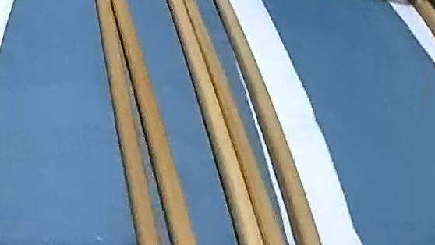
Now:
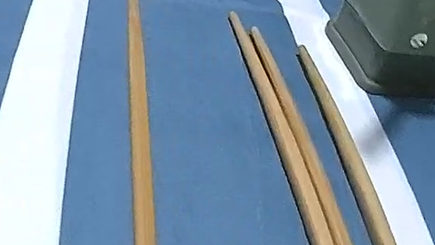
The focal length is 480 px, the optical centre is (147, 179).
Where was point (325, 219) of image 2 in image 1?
[193, 28]
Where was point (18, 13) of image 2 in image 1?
out of view
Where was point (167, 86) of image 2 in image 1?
out of view
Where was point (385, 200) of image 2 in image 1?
[248, 26]
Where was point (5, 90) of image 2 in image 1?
out of view
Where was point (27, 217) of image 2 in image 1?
out of view
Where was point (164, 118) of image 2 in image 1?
out of view
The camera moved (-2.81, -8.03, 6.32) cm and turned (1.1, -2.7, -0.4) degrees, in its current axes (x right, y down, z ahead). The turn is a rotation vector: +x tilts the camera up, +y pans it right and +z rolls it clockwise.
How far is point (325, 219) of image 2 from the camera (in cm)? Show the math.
In image 1: (193, 28)
Lens distortion: too large to triangulate
Depth ≈ 15.4 cm
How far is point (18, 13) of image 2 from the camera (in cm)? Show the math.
In image 1: out of view, so can't triangulate
Depth ≈ 22.0 cm
